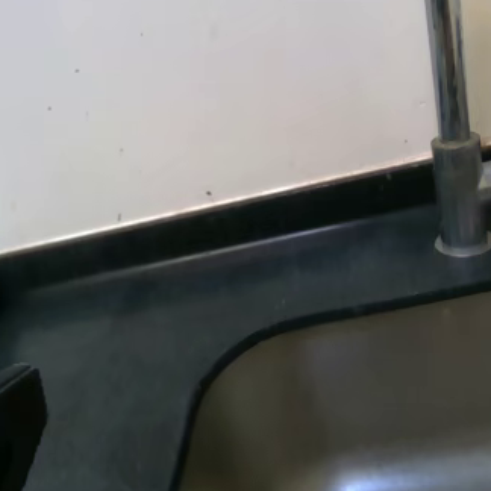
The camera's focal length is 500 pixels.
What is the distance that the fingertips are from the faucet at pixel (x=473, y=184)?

~13.9 in

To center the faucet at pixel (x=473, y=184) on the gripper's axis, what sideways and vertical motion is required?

5.9 in to the right, 3.3 in down

